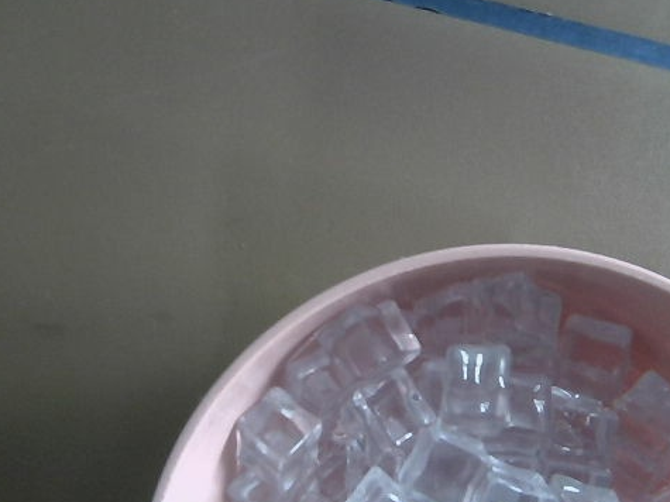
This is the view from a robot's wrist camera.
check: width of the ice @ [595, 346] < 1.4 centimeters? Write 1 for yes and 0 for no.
0
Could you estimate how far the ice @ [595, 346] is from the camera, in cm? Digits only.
22.2
